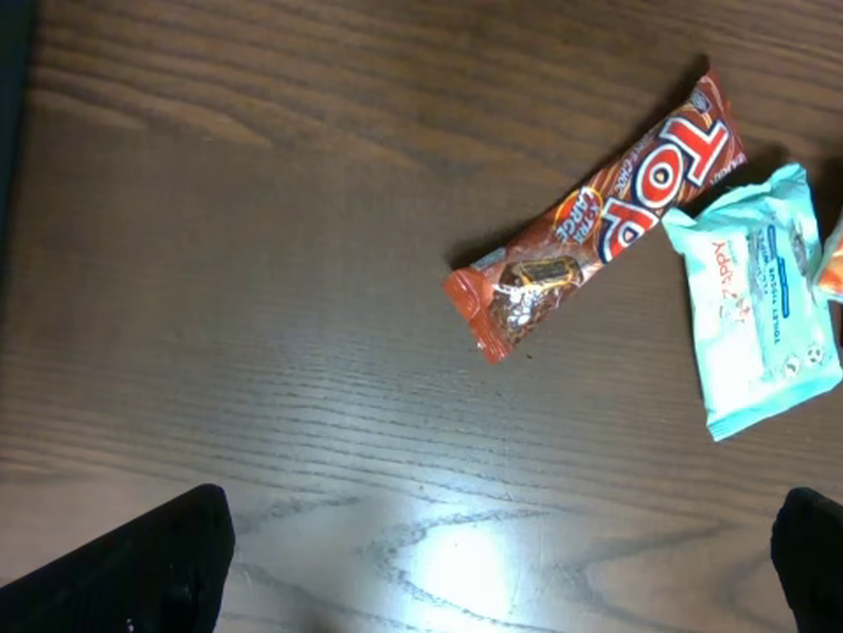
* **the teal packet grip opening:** 5.9 centimeters.
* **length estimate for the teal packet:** 12.1 centimeters.
